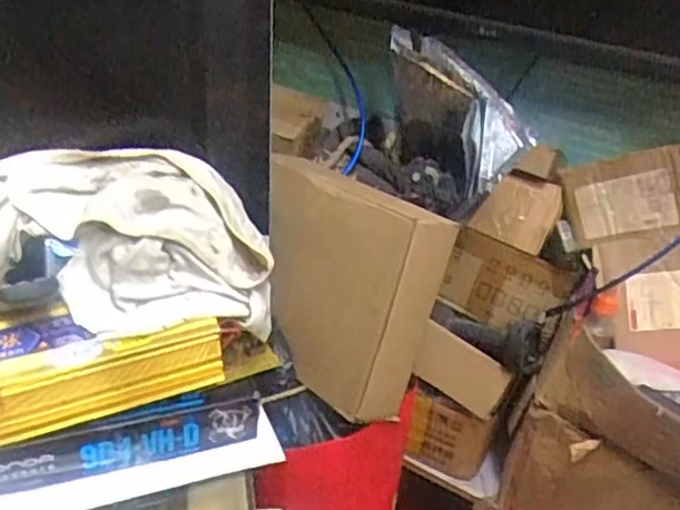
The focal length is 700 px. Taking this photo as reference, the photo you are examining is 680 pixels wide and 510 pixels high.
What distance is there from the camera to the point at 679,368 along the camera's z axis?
0.899m

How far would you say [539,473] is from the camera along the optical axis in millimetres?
1035

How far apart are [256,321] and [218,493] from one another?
0.179 metres

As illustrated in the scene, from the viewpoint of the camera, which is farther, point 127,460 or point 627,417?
point 627,417

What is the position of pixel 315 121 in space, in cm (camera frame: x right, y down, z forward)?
(-4.6, -25.5, 134.2)

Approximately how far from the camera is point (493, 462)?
112.0 centimetres

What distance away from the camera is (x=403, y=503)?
4.526 feet

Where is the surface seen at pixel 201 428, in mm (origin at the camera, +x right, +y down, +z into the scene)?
(-140, 176, 719)

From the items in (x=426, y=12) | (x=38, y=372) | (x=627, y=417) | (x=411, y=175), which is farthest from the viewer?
(x=426, y=12)

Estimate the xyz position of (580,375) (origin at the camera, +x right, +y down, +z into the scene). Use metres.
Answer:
(0.323, 0.162, 0.922)

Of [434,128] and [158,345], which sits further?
[434,128]

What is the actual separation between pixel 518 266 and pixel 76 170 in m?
0.663

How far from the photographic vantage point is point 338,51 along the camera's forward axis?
1.329m

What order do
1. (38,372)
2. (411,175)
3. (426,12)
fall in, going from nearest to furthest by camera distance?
(38,372), (411,175), (426,12)

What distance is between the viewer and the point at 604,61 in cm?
98.4

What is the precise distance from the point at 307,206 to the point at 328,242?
0.061m

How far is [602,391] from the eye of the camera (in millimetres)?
888

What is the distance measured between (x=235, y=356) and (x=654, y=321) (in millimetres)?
600

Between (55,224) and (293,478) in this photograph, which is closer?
(55,224)

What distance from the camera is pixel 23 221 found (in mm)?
692

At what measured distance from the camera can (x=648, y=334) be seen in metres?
0.934

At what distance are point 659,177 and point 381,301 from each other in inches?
17.25

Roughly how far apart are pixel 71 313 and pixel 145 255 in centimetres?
9.1
